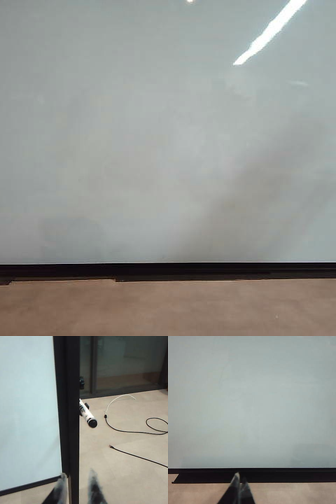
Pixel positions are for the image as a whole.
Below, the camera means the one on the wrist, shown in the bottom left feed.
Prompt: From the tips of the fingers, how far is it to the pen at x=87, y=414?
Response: From the fingertips, the distance to the pen at x=87, y=414 comes to 7.5 inches.

